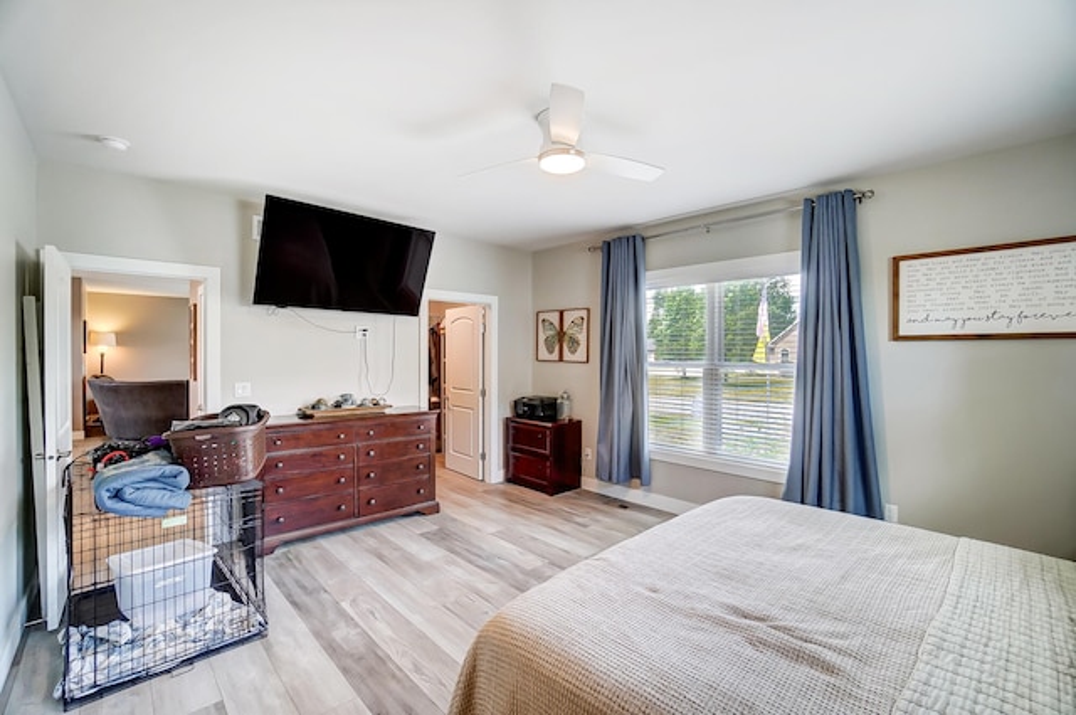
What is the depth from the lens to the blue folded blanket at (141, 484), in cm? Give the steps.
Opposite edges: (94, 505), (188, 473)
Real size across the view ≈ 38.7 cm
Apparent size = sqrt((188 - 94)^2 + (505 - 473)^2) = 99 px
Focal length ≈ 480 px
Distance = focal length * real size / apparent size = 480 * 38.7 / 99 = 187.6 cm
